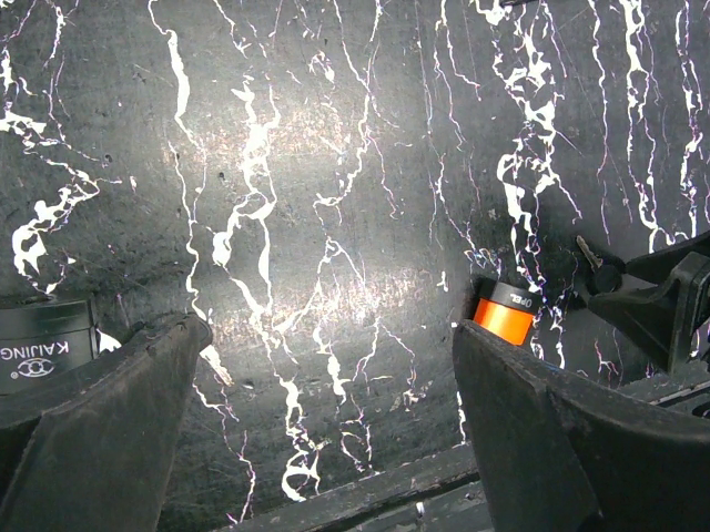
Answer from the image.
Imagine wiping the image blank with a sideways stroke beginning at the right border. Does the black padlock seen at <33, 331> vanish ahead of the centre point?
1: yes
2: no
2: no
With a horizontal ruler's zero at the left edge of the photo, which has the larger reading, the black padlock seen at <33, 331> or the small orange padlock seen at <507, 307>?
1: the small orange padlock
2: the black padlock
1: the small orange padlock
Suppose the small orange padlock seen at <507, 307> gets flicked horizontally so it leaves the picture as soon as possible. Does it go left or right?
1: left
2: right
2: right
